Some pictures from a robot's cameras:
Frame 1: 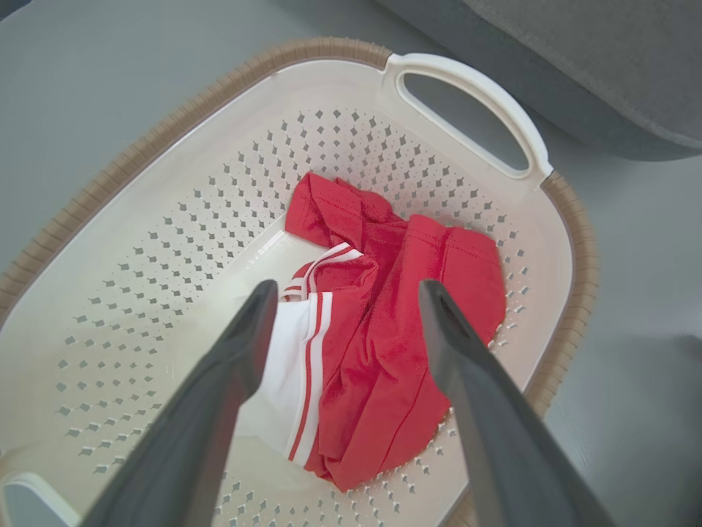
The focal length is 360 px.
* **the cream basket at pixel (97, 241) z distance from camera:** 19cm.
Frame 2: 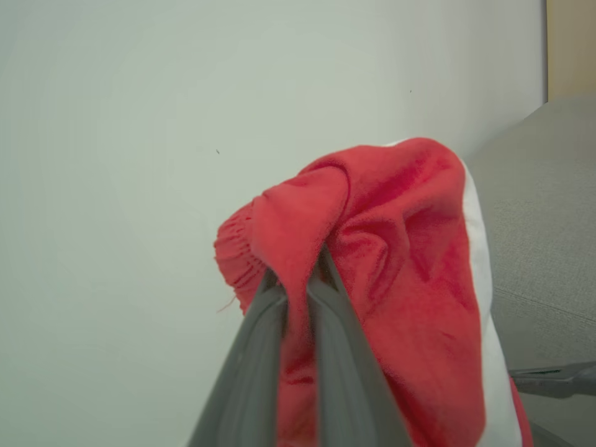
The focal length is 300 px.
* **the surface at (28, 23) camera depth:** 39cm.
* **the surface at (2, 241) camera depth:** 41cm.
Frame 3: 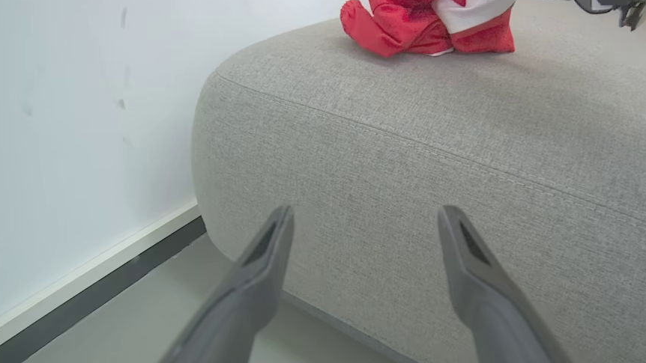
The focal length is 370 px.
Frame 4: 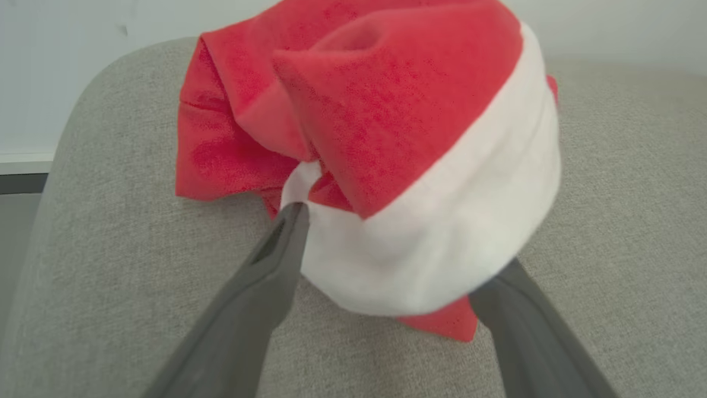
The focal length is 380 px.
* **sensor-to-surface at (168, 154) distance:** 17cm.
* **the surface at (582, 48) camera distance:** 48cm.
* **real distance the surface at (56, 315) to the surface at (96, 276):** 2cm.
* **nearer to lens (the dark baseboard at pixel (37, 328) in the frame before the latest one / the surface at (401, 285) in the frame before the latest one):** The surface at (401, 285) in the frame before the latest one.
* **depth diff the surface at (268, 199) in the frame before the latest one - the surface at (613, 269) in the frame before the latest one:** 14cm.
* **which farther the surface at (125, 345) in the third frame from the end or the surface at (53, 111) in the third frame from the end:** The surface at (125, 345) in the third frame from the end.
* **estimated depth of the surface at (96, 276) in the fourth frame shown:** 14cm.
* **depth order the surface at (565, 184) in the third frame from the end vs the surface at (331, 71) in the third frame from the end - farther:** The surface at (331, 71) in the third frame from the end.
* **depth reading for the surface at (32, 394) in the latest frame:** 12cm.
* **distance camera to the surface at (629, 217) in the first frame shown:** 39cm.
